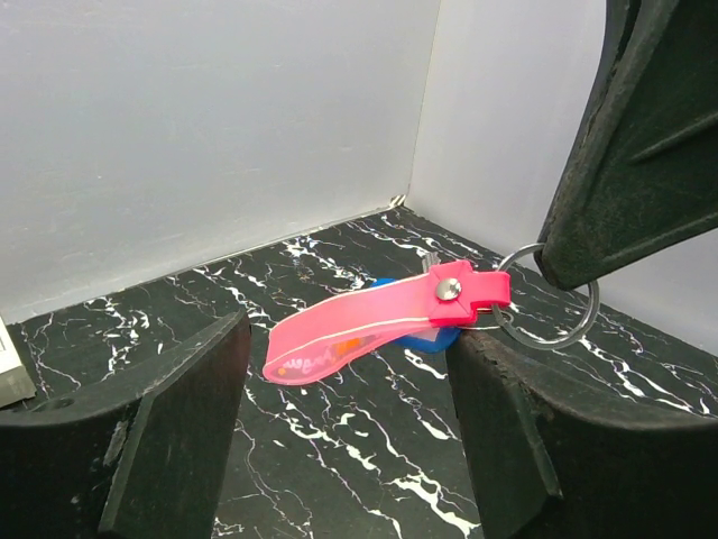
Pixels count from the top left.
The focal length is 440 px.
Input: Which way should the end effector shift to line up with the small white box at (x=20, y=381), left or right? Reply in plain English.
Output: The small white box at (x=20, y=381) lies to the gripper's left.
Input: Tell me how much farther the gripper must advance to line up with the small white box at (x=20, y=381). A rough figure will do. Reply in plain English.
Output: Moving straight along its axis, the tool tip reaches the level of the small white box at (x=20, y=381) after 80 millimetres.
